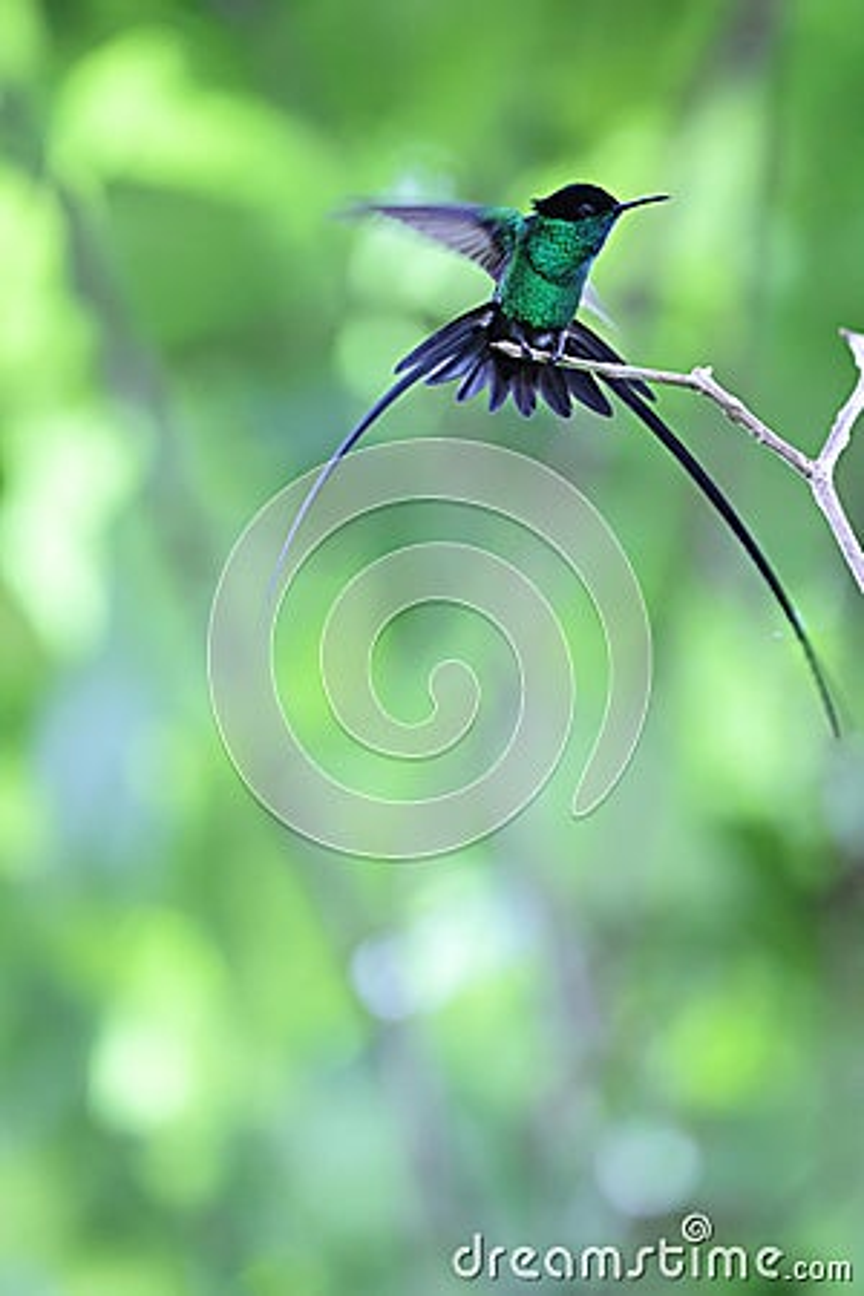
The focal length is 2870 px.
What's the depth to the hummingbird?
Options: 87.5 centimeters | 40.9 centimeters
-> 87.5 centimeters
